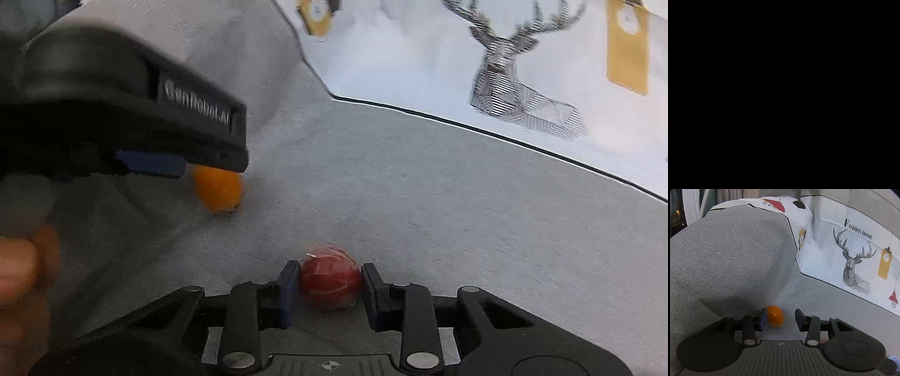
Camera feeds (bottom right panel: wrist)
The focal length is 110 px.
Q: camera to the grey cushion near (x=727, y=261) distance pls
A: 9.8 centimeters
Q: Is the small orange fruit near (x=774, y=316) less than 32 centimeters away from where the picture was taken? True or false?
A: true
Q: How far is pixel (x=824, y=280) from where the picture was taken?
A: 28.7 centimeters
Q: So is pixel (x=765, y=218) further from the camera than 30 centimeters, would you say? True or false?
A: false
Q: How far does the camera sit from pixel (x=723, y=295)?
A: 8.9 centimeters
